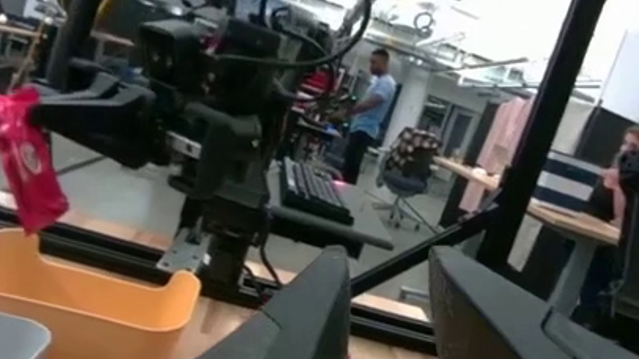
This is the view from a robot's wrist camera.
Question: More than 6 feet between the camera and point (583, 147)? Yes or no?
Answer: yes

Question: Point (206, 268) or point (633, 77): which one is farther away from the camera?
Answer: point (633, 77)

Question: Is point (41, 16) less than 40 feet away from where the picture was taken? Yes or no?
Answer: yes

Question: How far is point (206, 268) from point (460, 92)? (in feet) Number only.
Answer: 14.4

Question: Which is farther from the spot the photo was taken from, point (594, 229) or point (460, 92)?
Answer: point (460, 92)

